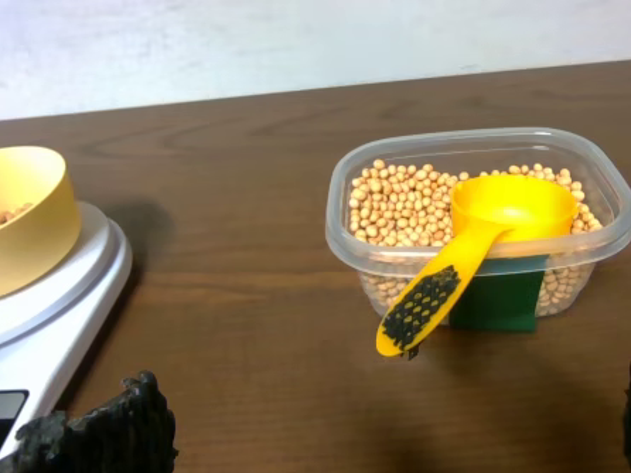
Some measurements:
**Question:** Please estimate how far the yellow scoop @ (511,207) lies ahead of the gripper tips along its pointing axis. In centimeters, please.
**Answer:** 17.7 cm

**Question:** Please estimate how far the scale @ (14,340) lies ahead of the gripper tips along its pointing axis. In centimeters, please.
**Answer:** 14.2 cm

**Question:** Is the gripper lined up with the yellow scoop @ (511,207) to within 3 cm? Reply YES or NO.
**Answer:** NO

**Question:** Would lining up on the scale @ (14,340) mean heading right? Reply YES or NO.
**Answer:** NO

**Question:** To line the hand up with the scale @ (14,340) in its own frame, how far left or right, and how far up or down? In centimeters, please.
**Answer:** 21.3 cm left / 8.2 cm down

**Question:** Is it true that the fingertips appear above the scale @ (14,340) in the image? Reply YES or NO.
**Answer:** NO

